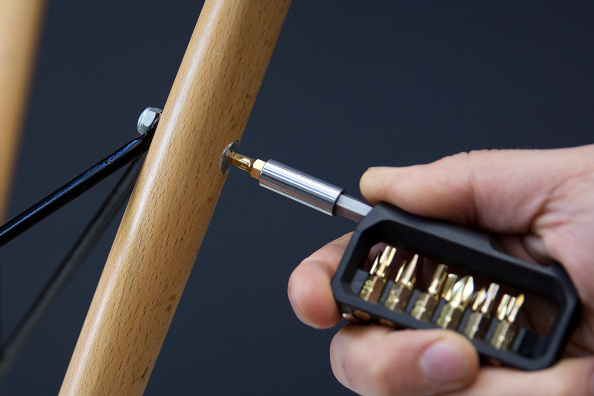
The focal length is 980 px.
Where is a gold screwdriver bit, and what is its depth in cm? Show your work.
Location: (402, 285)
Opposite edges: (392, 310), (416, 255)
Size in the image = √((416 − 392)² + (310 − 255)²) = 60 px
Physical size ≈ 2.3 cm
Depth = focal length × physical size ÷ size in the image = 980 × 2.3 ÷ 60 = 37.6 cm
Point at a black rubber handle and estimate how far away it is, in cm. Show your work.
Location: (465, 260)
Opposite edges: (350, 241), (578, 318)
Size in the image = √((578 − 350)² + (318 − 241)²) = 241 px
Physical size ≈ 9.2 cm
Depth = focal length × physical size ÷ size in the image = 980 × 9.2 ÷ 241 = 37.4 cm
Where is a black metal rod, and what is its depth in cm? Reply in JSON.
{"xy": [43, 303], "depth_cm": 46.6}
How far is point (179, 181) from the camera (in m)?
0.383
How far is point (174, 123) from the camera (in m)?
0.385
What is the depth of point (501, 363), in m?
0.361
